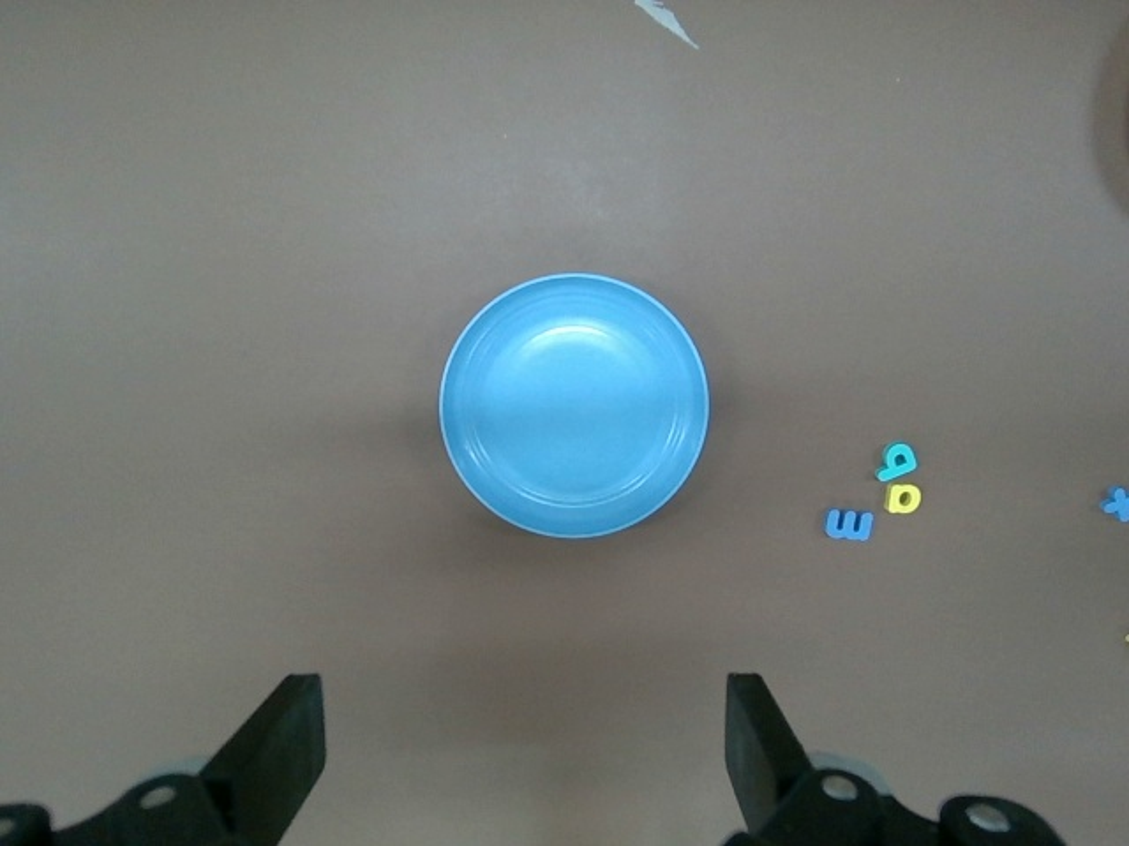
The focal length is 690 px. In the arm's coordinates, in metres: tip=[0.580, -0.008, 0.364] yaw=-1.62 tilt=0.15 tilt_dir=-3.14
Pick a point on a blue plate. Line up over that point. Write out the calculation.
Blue plate: at (574, 395)
Where the gripper would land: (552, 399)
Offset right in the image: about 0.016 m
Offset up in the image: about 0.002 m
Image right, in the arm's axes = (cos(yaw), sin(yaw)) = (cos(-1.62), sin(-1.62)) = (-0.049, -0.999)
Image up, in the arm's axes = (-sin(yaw), cos(yaw)) = (0.999, -0.049)
Move = offset right * image right + offset up * image up = 0.016 * (-0.049, -0.999) + 0.002 * (0.999, -0.049) = (0.001, -0.016) m
New position = tip + move = (0.580, -0.008) + (0.001, -0.016) = (0.581, -0.024) m
Length of the move = sqrt(0.001^2 + (-0.016)^2) = 0.016 m
Lined up before the move (within 0.02 m)? 0.016 < 0.02, so yes
